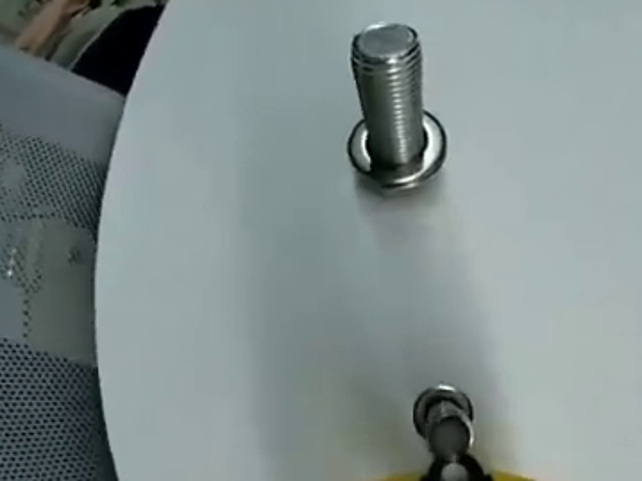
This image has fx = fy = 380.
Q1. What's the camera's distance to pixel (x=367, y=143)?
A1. 14.0cm or so.

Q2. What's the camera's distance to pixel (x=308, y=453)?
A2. 12.3cm or so.

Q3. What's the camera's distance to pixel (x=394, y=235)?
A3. 14.5cm or so.

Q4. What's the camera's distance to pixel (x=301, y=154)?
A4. 17.2cm or so.

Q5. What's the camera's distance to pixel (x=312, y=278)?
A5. 14.7cm or so.

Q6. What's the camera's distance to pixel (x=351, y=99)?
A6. 17.8cm or so.

